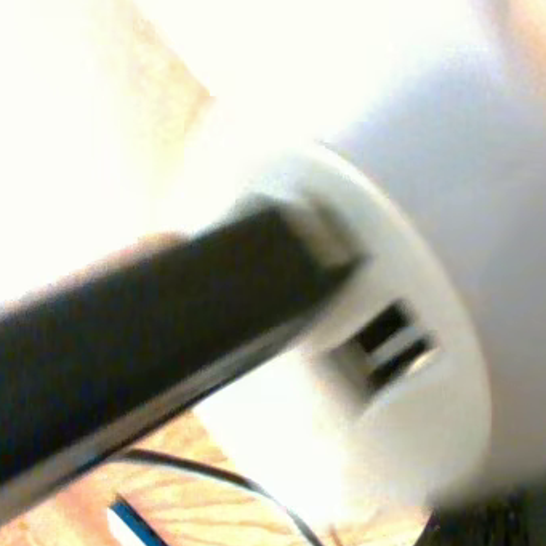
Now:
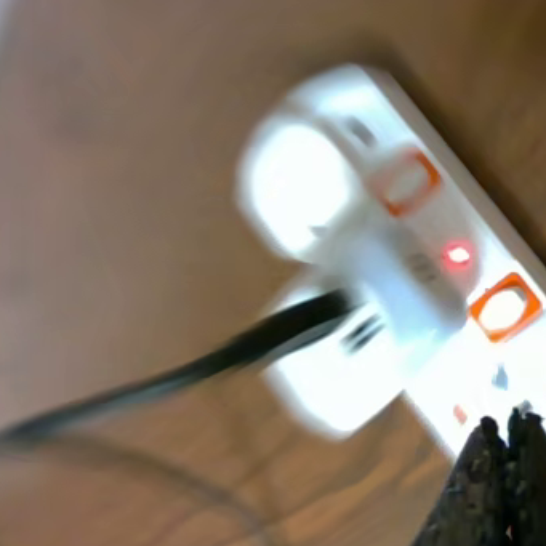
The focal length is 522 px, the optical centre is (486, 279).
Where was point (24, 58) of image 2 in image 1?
out of view
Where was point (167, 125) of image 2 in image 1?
out of view
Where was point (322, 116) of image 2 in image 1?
out of view
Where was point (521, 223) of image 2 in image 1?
out of view
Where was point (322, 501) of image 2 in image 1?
hidden
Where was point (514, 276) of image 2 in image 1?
out of view
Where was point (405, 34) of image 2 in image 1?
out of view
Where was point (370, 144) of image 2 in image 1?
out of view
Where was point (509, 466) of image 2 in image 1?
on the gripper
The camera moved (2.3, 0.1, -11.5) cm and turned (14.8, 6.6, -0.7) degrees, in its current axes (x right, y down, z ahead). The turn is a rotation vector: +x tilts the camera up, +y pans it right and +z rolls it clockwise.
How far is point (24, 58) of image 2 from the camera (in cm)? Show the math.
Match in image 1: out of view, so can't triangulate
Estimated depth ≈ 28.8 cm
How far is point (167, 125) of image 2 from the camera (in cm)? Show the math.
Match in image 1: out of view, so can't triangulate
Estimated depth ≈ 25.3 cm
